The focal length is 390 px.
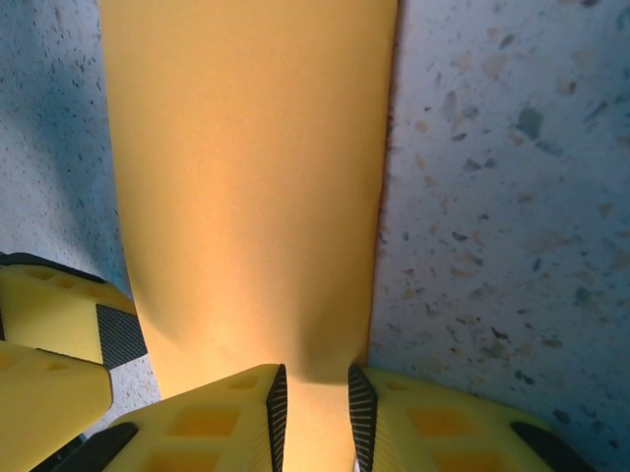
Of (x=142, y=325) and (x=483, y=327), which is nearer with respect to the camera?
(x=483, y=327)

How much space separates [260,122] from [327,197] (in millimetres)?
23

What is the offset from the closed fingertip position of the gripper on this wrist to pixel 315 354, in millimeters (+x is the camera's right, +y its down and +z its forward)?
(-2, -6, 2)

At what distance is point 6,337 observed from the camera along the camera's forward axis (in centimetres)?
15.1

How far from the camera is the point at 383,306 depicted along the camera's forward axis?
80 mm

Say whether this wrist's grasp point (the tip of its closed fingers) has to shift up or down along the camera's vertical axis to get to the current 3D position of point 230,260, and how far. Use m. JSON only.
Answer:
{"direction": "up", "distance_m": 0.029}

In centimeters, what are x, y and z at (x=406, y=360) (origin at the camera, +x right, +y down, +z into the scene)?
(1.9, 2.5, 8.1)

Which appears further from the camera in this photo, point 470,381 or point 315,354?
point 315,354

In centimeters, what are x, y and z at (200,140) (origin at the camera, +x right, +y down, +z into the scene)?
(-3.0, -2.6, 9.9)

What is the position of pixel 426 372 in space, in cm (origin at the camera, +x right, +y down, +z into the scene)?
(2.2, 2.7, 7.8)

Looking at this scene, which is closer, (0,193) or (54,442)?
(54,442)

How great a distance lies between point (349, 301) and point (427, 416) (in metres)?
0.027

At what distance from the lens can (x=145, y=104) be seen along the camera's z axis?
0.378 ft

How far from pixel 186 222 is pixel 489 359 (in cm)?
8.6

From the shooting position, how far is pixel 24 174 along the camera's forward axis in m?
0.232

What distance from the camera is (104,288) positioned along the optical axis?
16.6cm

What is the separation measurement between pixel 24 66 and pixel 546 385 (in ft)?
0.754

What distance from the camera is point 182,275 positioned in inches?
4.81

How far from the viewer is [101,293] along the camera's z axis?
0.160 m

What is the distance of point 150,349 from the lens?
15.2 cm

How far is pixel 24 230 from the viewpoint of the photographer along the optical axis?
276 mm

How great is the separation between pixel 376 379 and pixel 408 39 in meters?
0.063

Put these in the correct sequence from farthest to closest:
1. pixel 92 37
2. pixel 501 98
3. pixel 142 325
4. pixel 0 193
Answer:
pixel 0 193 > pixel 142 325 > pixel 92 37 > pixel 501 98

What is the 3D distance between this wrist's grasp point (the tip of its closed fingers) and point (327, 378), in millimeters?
3

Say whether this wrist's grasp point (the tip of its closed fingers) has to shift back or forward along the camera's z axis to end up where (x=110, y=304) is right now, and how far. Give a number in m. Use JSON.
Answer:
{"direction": "forward", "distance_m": 0.062}

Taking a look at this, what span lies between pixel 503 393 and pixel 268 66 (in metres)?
0.077

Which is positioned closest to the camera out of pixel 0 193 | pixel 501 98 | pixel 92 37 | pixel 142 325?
pixel 501 98
